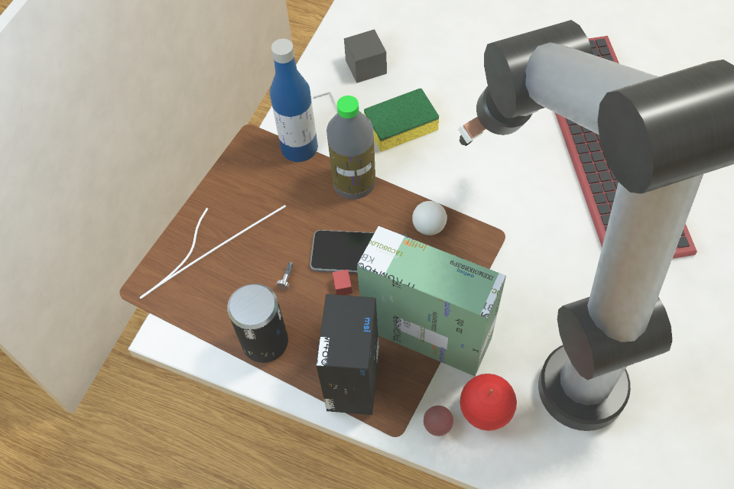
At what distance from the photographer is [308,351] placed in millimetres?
1185

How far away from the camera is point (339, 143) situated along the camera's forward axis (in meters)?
1.196

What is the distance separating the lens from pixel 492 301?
3.294 ft

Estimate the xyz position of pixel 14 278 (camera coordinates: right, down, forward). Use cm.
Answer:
(-60.9, 5.9, 145.9)

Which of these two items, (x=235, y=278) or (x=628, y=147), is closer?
(x=628, y=147)

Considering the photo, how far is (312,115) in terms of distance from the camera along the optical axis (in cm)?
128.4

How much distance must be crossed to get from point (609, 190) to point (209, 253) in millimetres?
614

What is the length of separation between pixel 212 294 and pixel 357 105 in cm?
34.7

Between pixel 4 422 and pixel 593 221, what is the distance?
51.44 inches

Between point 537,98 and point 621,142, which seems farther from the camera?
point 537,98

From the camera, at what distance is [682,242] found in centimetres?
123.6

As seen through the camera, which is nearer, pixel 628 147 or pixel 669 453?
pixel 628 147

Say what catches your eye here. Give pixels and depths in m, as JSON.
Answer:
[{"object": "ball", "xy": [429, 218], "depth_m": 1.233}]

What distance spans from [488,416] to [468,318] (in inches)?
5.67

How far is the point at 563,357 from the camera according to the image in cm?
113.3

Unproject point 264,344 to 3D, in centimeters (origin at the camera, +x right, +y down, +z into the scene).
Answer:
(-13.7, 13.3, 112.1)

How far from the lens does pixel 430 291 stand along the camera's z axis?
1013 millimetres

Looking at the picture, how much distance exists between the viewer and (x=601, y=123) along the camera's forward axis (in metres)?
0.733
